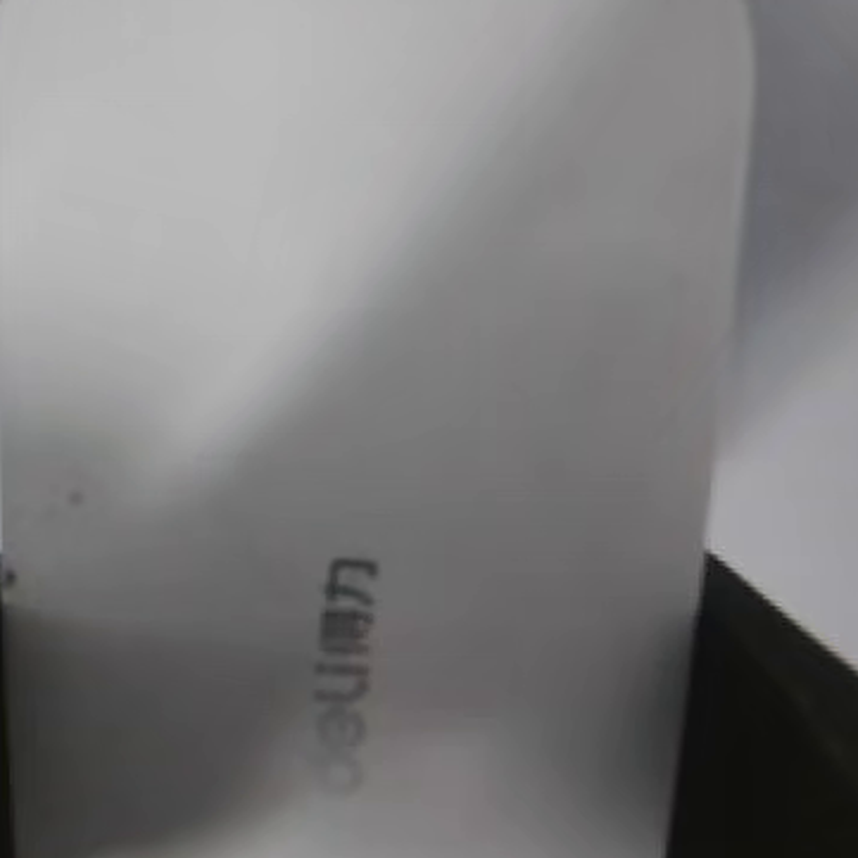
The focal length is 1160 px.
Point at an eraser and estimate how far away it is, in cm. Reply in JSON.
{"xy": [369, 329], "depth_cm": 9.7}
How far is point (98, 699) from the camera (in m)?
0.104
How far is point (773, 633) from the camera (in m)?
0.096
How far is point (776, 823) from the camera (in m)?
0.084
